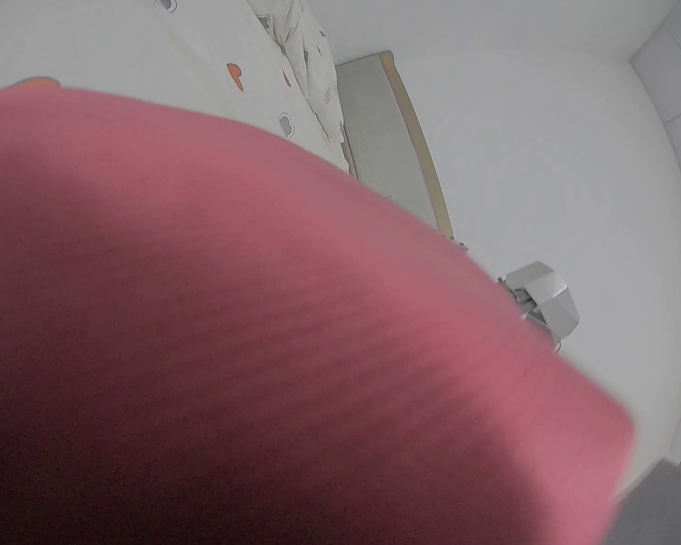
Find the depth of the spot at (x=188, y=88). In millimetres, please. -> 149
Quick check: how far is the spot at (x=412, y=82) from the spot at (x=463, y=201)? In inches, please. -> 31.1
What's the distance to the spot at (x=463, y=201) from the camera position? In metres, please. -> 1.138
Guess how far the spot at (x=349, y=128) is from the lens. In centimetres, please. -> 110.8
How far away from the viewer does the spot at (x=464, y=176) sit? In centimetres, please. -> 113.6
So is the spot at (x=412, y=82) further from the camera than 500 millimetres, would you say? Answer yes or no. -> Yes
